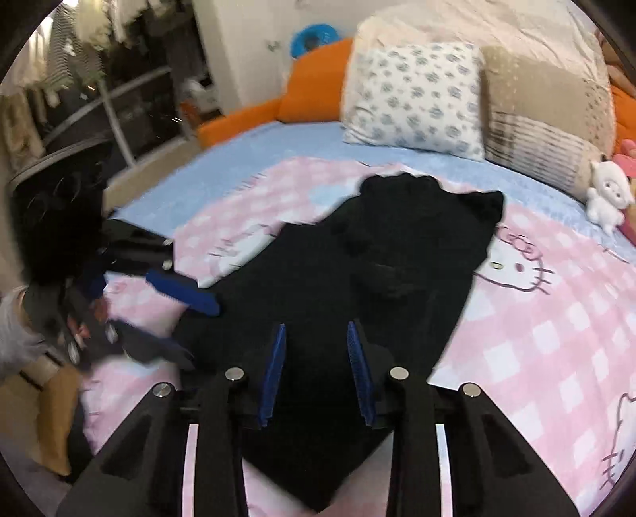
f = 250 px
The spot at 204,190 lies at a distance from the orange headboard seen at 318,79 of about 27.9 inches.
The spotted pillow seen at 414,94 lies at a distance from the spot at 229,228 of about 23.3 inches.
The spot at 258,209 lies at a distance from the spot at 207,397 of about 19.5 inches.
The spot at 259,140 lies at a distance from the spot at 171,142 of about 83.2 inches.
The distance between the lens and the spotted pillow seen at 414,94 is 20.2 inches.
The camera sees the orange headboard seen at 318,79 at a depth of 33.8 inches.
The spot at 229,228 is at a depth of 19.6 inches.
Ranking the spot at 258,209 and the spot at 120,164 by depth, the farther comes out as the spot at 120,164.
